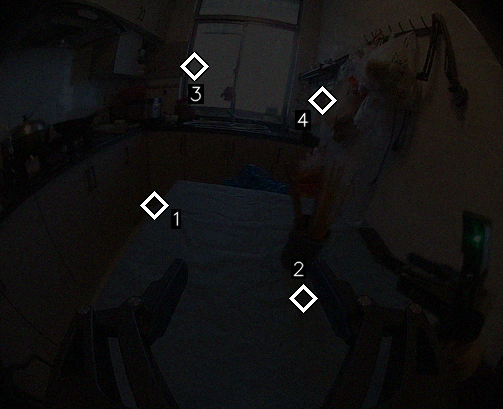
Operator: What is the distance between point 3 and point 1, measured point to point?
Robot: around 1.56 m
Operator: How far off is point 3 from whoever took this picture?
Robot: around 1.61 m
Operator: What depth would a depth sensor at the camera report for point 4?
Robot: around 1.33 m
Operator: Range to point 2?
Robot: around 0.33 m
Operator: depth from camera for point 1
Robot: around 1.74 m
